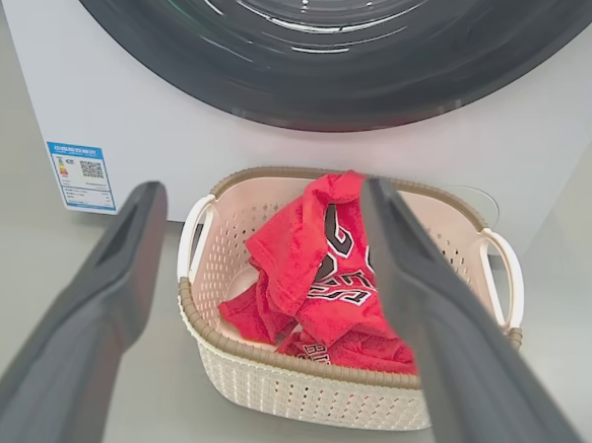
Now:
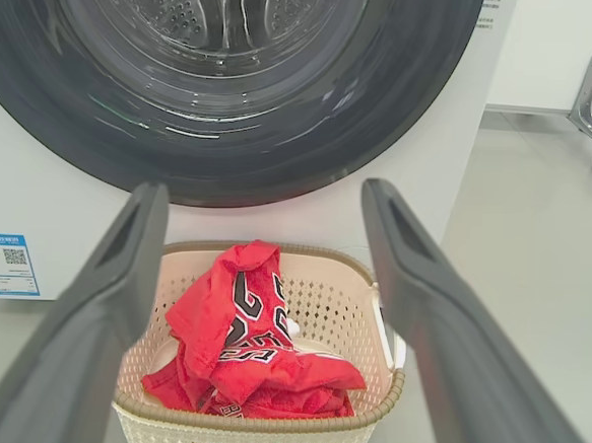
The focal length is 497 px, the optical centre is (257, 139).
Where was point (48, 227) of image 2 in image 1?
[127, 140]
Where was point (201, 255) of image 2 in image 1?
[287, 183]
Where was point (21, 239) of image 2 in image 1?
[98, 152]
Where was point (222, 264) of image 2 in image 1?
[314, 193]
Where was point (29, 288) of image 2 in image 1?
[106, 202]
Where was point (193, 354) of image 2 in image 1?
[278, 288]
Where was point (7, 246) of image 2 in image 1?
[84, 158]
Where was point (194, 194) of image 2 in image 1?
[281, 113]
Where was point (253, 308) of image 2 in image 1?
[343, 245]
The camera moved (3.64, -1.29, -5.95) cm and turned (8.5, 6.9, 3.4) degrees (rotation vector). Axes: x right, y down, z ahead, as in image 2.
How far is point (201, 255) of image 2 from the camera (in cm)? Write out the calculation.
Match in image 1: (287, 183)
Lens distortion: small
Corrected for the turn = (287, 183) rotated by (-8.5, -6.9, -3.4) degrees = (232, 259)
Shift in x = 232 - 201 = 31 px
Pixels from centre = 232 - 257 = -25 px
Depth = (focal length * move right - pixels from centre * move ahead) / shift = (497 * 3.64 - (-25) * (-5.95)) / 31 = (1809.08 - 148.75) / 31 = 1660.33 / 31 = 53.6 cm
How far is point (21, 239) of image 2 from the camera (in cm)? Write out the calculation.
Match in image 1: (98, 152)
Lens distortion: small
Corrected for the turn = (98, 152) rotated by (-8.5, -6.9, -3.4) degrees = (29, 241)
Shift in x = 29 - 21 = 8 px, too small to triangulate
Estimated depth ~ 56.2 cm
